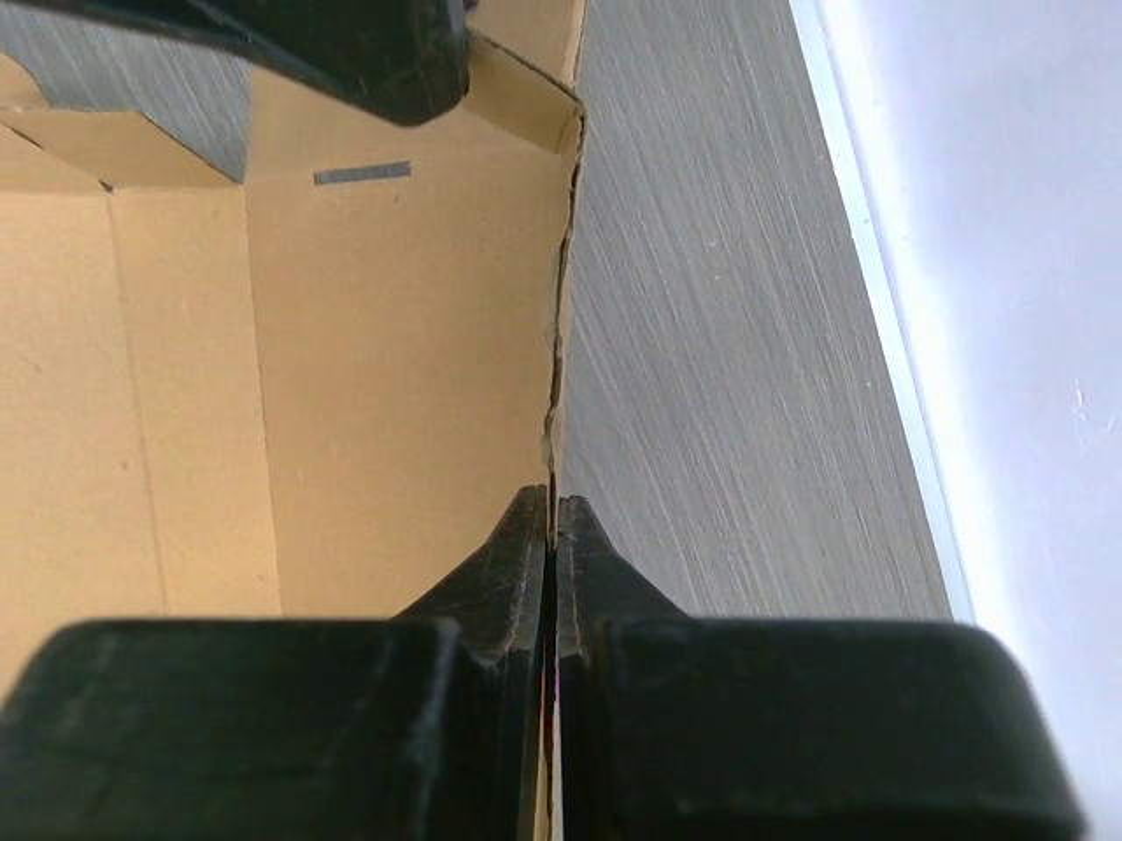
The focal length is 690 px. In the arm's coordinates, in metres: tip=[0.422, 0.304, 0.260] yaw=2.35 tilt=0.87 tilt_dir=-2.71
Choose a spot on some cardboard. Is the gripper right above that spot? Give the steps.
Cardboard: at (283, 381)
Spot straight below the gripper: (390, 423)
Gap right in the picture ≈ -0.052 m
Gap up in the picture ≈ 0.022 m
Picture right, in the arm's axes = (cos(yaw), sin(yaw)) = (cos(2.35), sin(2.35)) = (-0.703, 0.711)
Picture up, in the arm's axes = (-sin(yaw), cos(yaw)) = (-0.711, -0.703)
Move = gap right * picture right + gap up * picture up = -0.052 * (-0.703, 0.711) + 0.022 * (-0.711, -0.703) = (0.021, -0.052) m
Goal = tip + move = (0.422, 0.304) + (0.021, -0.052) = (0.443, 0.252) m
Distance to move = sqrt(0.021^2 + (-0.052)^2) = 0.056 m
Lined up (within 0.02 m)? 0.056 >= 0.02, so no
